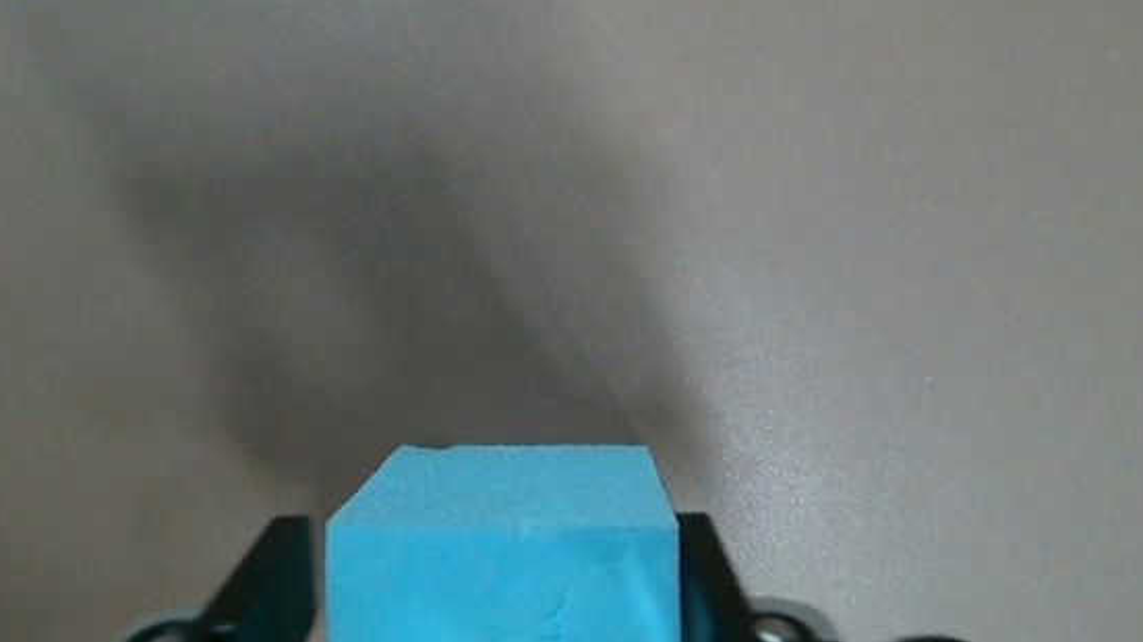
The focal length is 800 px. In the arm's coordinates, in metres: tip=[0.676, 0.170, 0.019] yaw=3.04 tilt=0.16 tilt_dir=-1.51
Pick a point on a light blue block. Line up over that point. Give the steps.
Light blue block: at (502, 593)
Where the gripper would land: (492, 539)
Error right in the image ≈ 0.005 m
Error up in the image ≈ 0.003 m
Image right, in the arm's axes = (cos(yaw), sin(yaw)) = (cos(3.04), sin(3.04)) = (-0.995, 0.101)
Image up, in the arm's axes = (-sin(yaw), cos(yaw)) = (-0.101, -0.995)
Move = error right × image right + error up × image up = 0.005 × (-0.995, 0.101) + 0.003 × (-0.101, -0.995) = (-0.005, -0.002) m
New position = tip + move = (0.676, 0.170) + (-0.005, -0.002) = (0.671, 0.168) m
Length of the move = √((-0.005)² + (-0.002)²) = 0.005 m
Lined up already (within 0.02 m)? 0.005 < 0.02, so yes
